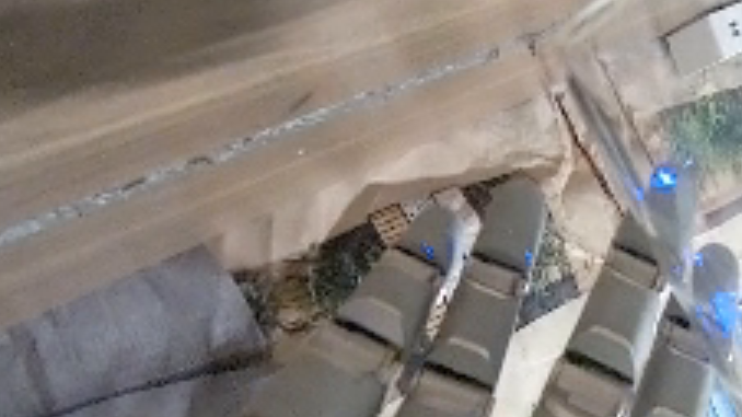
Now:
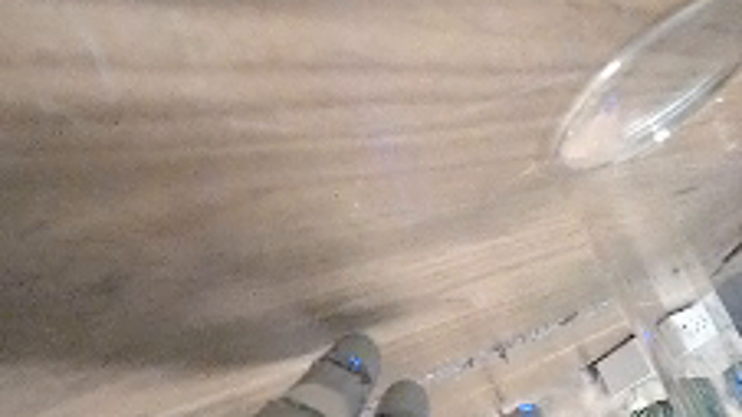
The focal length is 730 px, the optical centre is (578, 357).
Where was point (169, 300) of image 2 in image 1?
[100, 20]
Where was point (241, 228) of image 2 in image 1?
out of view
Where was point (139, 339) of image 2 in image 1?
[83, 57]
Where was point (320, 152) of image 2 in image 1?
out of view
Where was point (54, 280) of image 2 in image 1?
out of view
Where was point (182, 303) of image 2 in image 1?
[118, 22]
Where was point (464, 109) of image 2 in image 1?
out of view
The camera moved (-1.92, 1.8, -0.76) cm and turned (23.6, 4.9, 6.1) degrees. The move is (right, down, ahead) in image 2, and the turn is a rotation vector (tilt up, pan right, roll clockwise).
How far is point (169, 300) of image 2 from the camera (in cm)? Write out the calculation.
Same point in image 1: (100, 20)
Lens distortion: small, but non-square pixels can throw off triangulation
Depth ≈ 13.0 cm
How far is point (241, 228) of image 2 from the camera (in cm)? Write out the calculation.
Same point in image 1: out of view, so can't triangulate
Depth ≈ 12.1 cm
